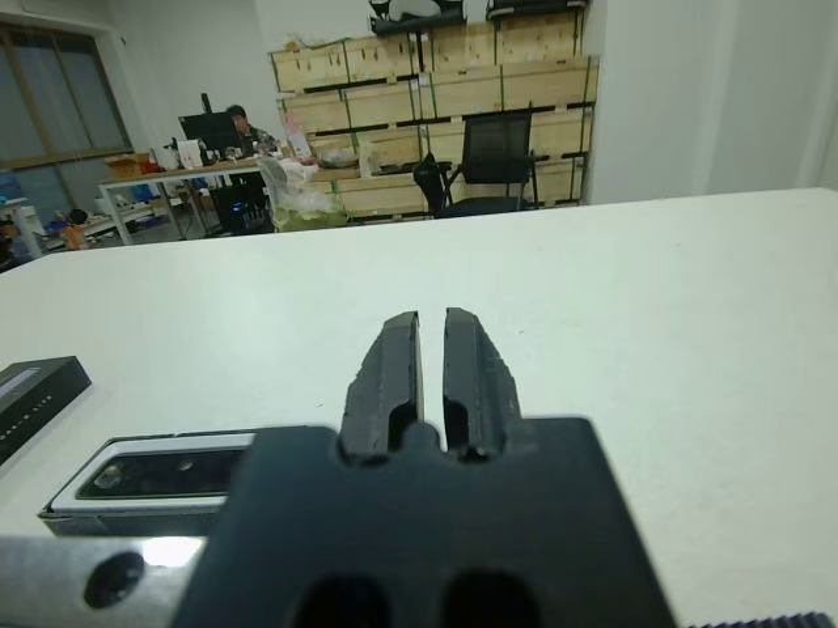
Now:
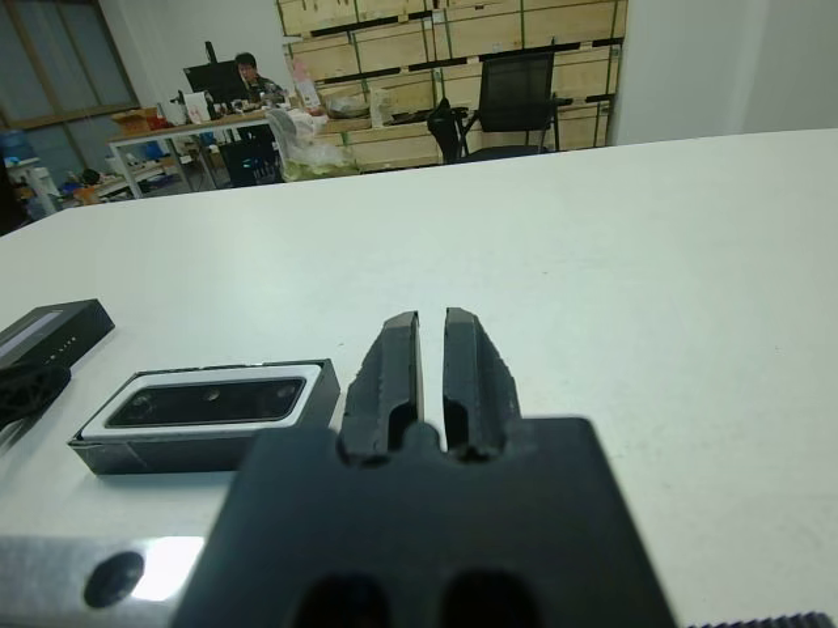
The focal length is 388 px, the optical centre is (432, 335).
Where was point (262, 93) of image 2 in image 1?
[255, 142]
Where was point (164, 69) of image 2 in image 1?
[159, 117]
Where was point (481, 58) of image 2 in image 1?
[464, 117]
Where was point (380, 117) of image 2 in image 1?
[368, 167]
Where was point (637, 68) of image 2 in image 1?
[608, 129]
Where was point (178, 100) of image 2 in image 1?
[172, 146]
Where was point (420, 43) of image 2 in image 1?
[408, 103]
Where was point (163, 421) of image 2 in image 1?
[134, 494]
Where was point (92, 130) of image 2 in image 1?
[83, 171]
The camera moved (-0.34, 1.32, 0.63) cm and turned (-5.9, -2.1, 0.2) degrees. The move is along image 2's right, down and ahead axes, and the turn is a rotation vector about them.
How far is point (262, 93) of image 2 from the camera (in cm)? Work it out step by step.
In image 1: (255, 142)
Lens distortion: small
Corrected for the turn = (255, 142) rotated by (5.9, 2.1, -0.2) degrees = (261, 94)
Shift in x = 261 - 262 = -1 px, too small to triangulate
Estimated depth ≈ 314.0 cm
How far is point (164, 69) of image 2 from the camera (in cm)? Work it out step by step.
In image 1: (159, 117)
Lens distortion: small
Corrected for the turn = (159, 117) rotated by (5.9, 2.1, -0.2) degrees = (162, 69)
Shift in x = 162 - 164 = -2 px, too small to triangulate
Estimated depth ≈ 374.4 cm
